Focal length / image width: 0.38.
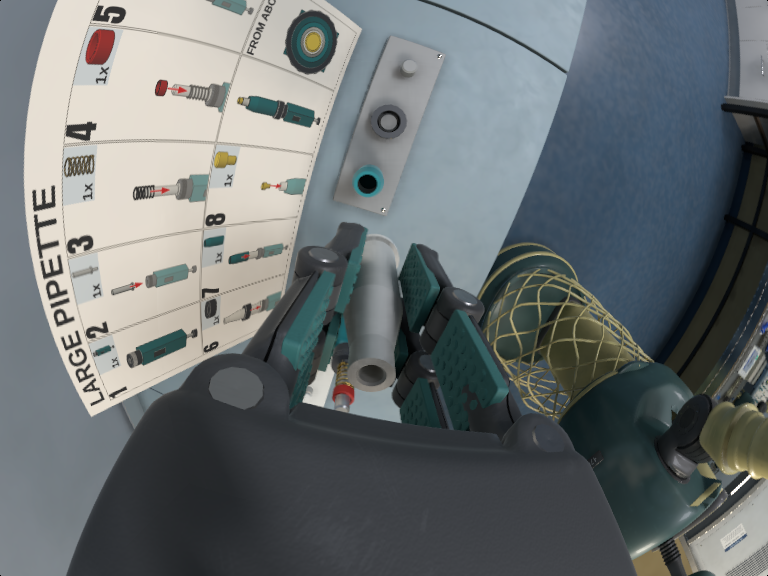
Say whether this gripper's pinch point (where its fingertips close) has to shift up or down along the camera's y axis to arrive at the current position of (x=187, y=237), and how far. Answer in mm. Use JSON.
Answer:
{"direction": "up", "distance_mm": 50}

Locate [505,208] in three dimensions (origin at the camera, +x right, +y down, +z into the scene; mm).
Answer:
(161, -106, 351)

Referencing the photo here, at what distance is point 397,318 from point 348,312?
0.73 inches

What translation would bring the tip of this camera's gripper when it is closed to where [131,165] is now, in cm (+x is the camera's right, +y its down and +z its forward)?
(-17.8, -9.3, 1.0)

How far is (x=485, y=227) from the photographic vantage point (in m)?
0.363

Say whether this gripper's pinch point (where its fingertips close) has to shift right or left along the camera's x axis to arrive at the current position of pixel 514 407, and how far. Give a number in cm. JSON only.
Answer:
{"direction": "right", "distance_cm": 3.6}

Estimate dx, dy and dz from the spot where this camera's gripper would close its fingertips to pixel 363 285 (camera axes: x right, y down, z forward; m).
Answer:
(-0.004, -0.005, -0.014)

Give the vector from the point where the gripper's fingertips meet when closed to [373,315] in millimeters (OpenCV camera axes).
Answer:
(1, 5, -29)

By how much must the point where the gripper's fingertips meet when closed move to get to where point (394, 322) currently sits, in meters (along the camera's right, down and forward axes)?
(0.008, 0.008, -0.025)

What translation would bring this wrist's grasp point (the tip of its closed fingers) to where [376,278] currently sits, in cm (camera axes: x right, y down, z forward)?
(0.2, -0.8, -0.9)

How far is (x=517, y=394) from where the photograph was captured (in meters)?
1.669

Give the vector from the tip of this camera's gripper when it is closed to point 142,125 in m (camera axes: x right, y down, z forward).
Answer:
(-0.166, -0.119, 0.001)

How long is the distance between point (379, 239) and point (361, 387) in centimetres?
9.8

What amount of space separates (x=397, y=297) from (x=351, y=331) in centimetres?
2.6

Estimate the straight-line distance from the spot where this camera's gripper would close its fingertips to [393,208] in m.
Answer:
0.245

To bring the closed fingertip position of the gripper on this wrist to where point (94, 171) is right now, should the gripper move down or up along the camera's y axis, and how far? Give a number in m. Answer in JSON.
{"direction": "up", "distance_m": 0.084}

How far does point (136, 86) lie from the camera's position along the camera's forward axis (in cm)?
10.8

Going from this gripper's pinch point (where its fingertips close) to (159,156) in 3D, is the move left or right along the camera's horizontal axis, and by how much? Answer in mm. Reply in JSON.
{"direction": "left", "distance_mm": 165}

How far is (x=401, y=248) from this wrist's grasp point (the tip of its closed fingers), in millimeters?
254

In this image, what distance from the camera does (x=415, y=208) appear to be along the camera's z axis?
35.1 cm
